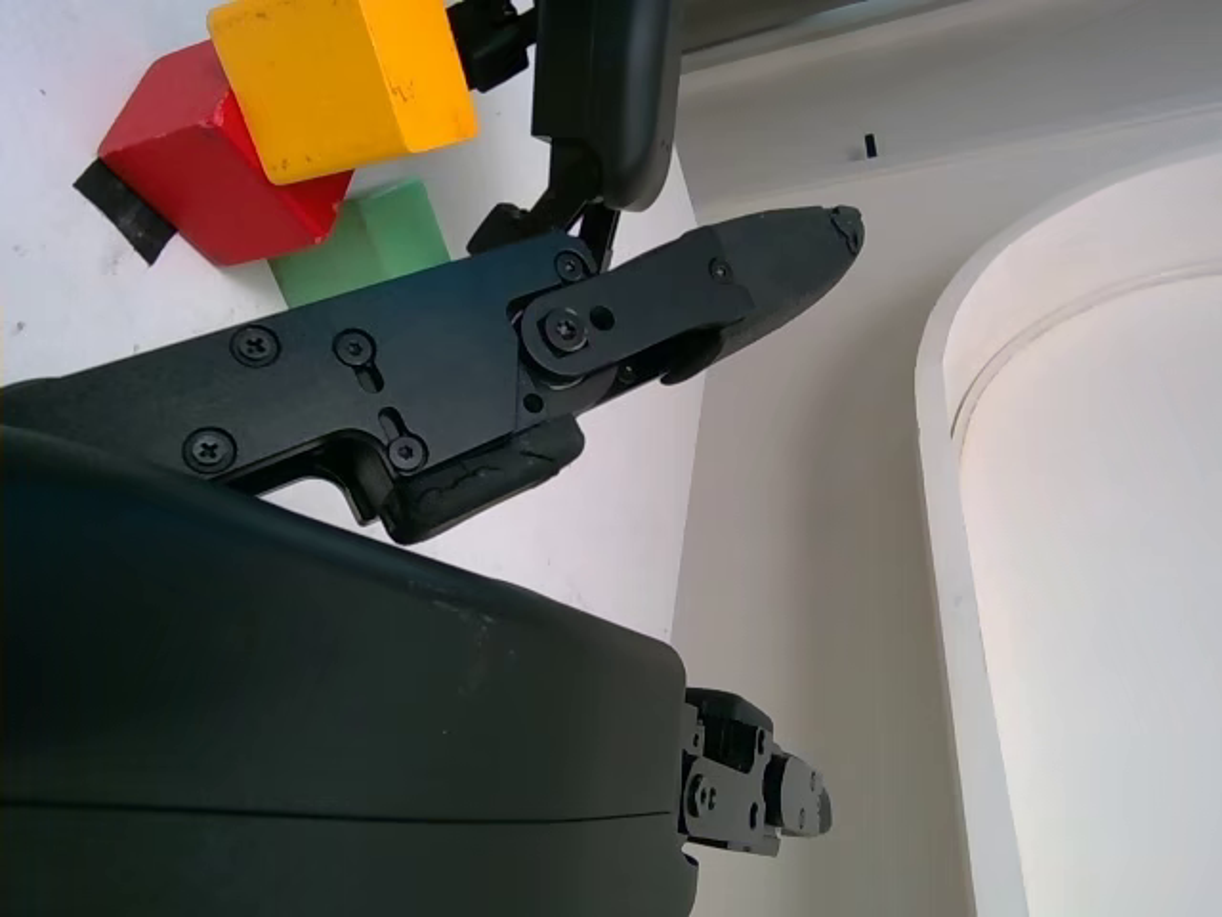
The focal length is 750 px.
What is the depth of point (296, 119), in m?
0.21
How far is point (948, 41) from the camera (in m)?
1.19
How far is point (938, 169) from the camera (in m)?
1.02
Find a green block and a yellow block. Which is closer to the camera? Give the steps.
Green block: pixel (388, 234), depth: about 28.4 cm
Yellow block: pixel (346, 85), depth: about 20.5 cm
Compare the depths: 20.5 < 28.4
Closer to the camera: yellow block
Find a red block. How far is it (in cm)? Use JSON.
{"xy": [180, 144], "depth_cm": 21.6}
